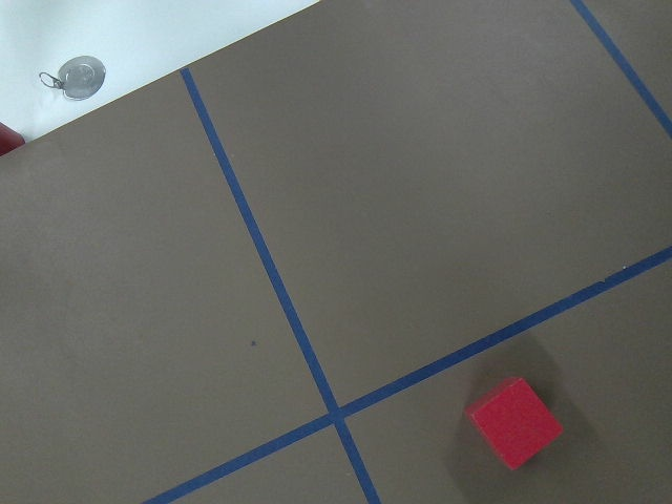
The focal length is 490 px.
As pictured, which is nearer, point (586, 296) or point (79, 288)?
point (586, 296)

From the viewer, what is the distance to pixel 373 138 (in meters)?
0.50

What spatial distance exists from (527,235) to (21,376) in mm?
511

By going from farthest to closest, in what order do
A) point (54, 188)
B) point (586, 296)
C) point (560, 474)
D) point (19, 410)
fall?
point (54, 188), point (19, 410), point (586, 296), point (560, 474)

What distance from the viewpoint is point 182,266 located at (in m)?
0.49

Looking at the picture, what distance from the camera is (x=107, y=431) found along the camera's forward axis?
0.46 m

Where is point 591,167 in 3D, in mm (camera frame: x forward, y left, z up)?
(467, -245, 83)

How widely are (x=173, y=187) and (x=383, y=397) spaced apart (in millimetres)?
299

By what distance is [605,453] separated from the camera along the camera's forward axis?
0.41 metres

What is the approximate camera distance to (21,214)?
1.709ft

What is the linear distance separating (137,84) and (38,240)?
25.8 cm

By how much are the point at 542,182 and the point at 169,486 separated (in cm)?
44.9

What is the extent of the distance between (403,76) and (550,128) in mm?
157

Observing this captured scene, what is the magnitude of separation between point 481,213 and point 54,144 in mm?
463

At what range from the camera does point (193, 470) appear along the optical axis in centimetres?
44.3

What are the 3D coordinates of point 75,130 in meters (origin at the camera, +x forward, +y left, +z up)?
(0.537, 0.288, 0.136)

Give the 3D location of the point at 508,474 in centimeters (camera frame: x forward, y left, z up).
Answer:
(41.5, -14.7, -18.7)

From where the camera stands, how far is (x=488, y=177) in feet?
1.56

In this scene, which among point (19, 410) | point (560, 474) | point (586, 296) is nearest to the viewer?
point (560, 474)

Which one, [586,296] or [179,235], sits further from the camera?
[179,235]

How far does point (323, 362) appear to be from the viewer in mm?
452

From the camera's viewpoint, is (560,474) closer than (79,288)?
Yes

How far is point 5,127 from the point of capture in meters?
0.62
